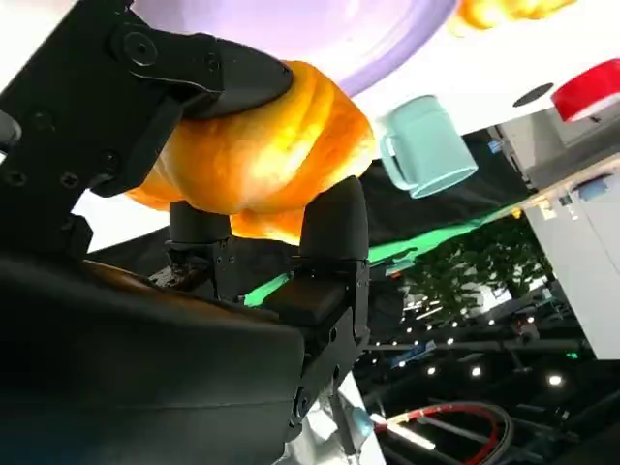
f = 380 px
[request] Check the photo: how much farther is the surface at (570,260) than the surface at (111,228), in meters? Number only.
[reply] 1.8
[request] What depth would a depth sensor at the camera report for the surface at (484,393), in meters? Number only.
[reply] 4.4
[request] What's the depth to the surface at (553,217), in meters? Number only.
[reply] 2.2
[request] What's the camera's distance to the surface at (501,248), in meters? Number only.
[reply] 3.9
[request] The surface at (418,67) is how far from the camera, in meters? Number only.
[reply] 0.3
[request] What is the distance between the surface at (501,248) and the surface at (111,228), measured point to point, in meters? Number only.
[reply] 4.1
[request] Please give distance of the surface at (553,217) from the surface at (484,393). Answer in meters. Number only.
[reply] 3.0
